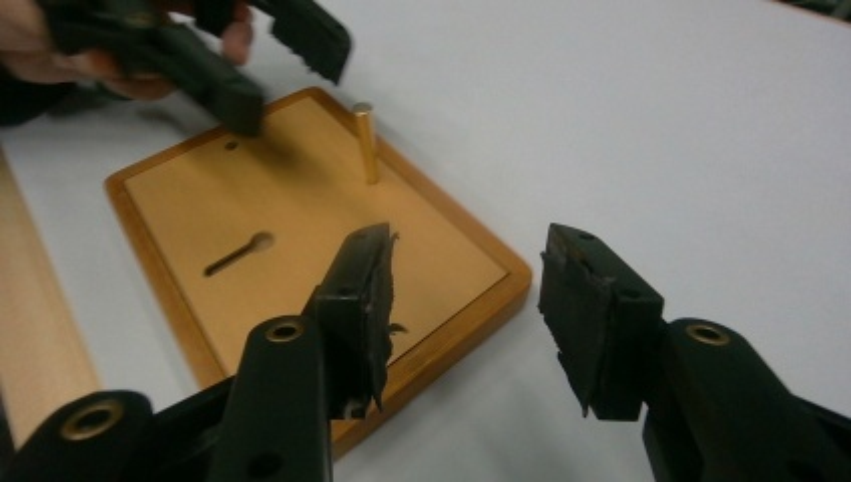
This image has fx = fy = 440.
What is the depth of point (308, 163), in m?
0.210
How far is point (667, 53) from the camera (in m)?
0.303
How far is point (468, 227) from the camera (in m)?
0.183
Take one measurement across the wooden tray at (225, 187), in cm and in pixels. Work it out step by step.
True size: about 11.9 cm
Opposite edges: (184, 351), (408, 165)
Apparent size = sqrt((408 - 184)^2 + (351 - 165)^2) = 291 px
